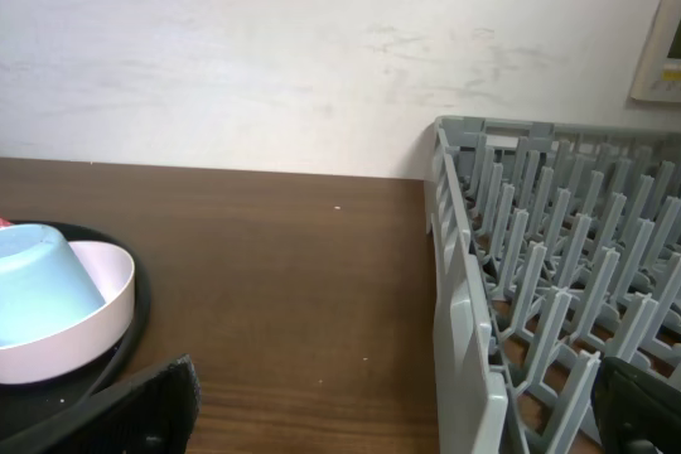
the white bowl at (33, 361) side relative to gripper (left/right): left
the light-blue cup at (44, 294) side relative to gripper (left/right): left
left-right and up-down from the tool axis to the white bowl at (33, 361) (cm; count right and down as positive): (-22.9, 11.6)
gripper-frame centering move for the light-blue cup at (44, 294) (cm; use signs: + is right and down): (-22.6, 8.0)
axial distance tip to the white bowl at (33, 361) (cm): 12.7
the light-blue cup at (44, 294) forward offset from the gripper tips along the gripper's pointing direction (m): 0.149
